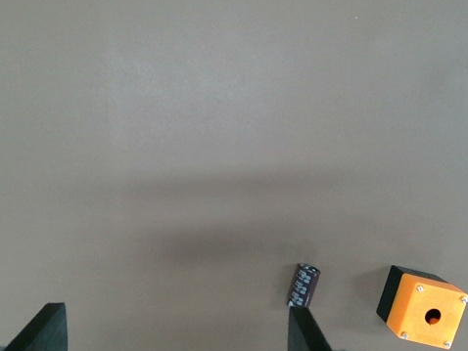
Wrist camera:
From the end effector fingertips to the orange cube located at (x=423, y=308) it is 17.3 inches.
